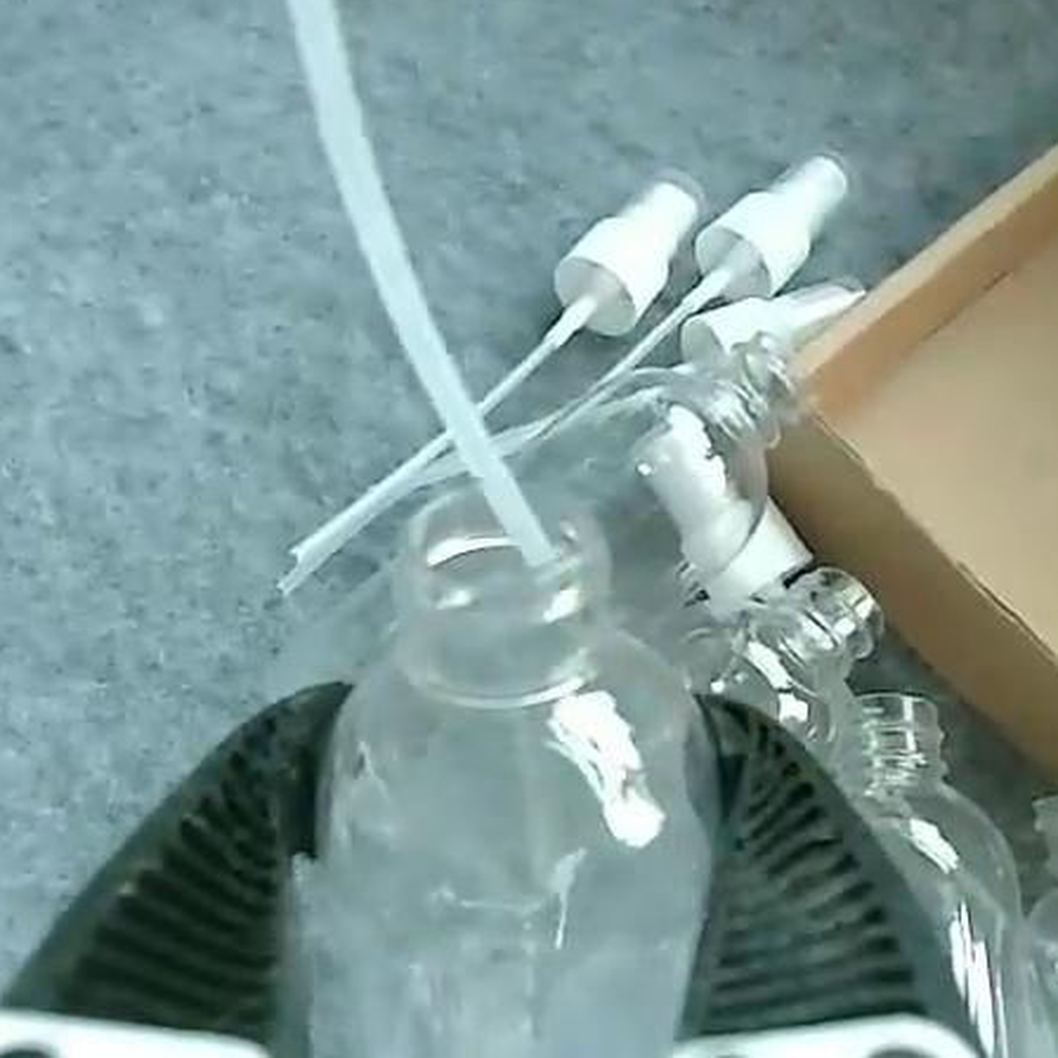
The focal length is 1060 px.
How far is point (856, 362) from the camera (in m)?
0.22
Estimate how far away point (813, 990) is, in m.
0.09
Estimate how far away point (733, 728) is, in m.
0.12
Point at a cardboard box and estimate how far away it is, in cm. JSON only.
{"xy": [1037, 445], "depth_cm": 24.9}
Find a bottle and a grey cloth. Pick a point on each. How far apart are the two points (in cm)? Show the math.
Bottle: pixel (518, 785), depth ≈ 11.5 cm
Grey cloth: pixel (83, 360), depth ≈ 24.6 cm
Gap in the image plane ≈ 12.2 cm
Depth gap = 24.6 − 11.5 = 13.1 cm
Distance = √(gap in the image plane² + depth gap²) = √(12.2² + 13.1²) = 17.9 cm
